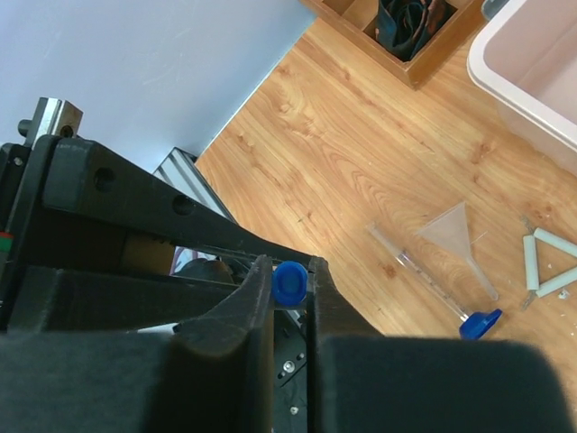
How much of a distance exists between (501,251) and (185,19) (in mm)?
487

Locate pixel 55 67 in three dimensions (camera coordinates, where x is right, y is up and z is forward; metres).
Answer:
(-0.279, 0.179, 0.476)

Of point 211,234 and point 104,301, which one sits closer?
point 104,301

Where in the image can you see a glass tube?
(418, 271)

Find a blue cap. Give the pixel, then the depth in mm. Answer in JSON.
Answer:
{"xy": [480, 323], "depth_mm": 362}

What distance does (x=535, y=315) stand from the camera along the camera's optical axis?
1.209ft

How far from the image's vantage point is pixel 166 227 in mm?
141

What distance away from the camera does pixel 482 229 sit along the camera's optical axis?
40.7cm

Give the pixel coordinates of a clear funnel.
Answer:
(453, 231)

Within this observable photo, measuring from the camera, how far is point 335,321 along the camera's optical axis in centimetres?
8.3

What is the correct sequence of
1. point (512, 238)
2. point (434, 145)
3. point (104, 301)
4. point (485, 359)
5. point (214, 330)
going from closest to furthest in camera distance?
point (485, 359) < point (214, 330) < point (104, 301) < point (512, 238) < point (434, 145)

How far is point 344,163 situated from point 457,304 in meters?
0.220

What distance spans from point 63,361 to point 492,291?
429 mm

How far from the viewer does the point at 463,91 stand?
17.51 inches

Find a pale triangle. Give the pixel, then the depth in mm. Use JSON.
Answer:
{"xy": [554, 262], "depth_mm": 368}

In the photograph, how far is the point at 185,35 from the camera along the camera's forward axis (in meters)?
0.538

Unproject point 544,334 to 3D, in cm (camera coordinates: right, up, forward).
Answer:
(25.0, -11.5, 36.2)

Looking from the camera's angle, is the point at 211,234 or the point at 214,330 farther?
the point at 211,234

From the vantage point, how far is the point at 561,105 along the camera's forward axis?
1.277 feet

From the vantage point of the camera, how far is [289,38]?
1.983ft

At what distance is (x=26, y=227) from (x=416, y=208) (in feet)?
1.321
